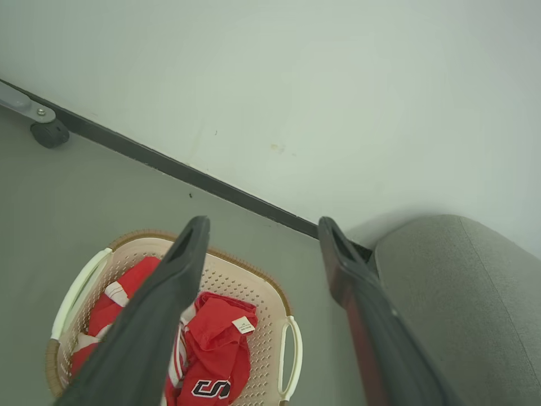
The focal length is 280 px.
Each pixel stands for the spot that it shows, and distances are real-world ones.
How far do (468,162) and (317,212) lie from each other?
1.161ft

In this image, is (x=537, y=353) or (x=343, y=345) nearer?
(x=537, y=353)

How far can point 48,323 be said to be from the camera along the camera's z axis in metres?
0.38

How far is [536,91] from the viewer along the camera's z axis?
0.48 m

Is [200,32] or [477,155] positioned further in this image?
[477,155]

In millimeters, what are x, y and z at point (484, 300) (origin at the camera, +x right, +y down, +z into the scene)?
(389, 177, 484)

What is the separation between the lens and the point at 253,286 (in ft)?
1.54

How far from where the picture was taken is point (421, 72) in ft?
1.58

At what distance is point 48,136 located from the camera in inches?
20.47

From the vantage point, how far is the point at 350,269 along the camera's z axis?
82 mm

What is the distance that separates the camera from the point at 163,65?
494mm

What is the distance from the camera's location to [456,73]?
0.48 metres

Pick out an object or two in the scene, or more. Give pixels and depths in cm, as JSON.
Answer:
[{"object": "light-grey seat", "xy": [491, 316], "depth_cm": 46.4}, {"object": "cream perforated basket", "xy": [243, 279], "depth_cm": 46.3}]

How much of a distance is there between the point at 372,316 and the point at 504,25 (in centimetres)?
57.7

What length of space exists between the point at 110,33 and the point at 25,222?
35.8 cm

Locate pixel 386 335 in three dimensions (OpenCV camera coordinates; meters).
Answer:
(0.028, 0.031, 0.063)

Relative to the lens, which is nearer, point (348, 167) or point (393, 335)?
point (393, 335)

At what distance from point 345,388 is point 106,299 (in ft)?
1.73
